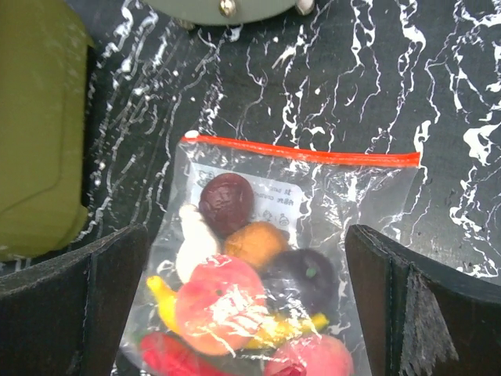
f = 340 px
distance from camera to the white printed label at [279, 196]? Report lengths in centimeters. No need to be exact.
37 centimeters
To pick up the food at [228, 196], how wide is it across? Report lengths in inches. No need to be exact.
2 inches
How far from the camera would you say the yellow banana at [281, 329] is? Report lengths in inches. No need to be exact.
11 inches
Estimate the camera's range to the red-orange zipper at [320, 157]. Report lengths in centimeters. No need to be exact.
37 centimeters
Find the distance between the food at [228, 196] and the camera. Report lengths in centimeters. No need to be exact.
34 centimeters
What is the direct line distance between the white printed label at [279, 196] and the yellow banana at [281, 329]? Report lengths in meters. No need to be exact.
0.14 meters
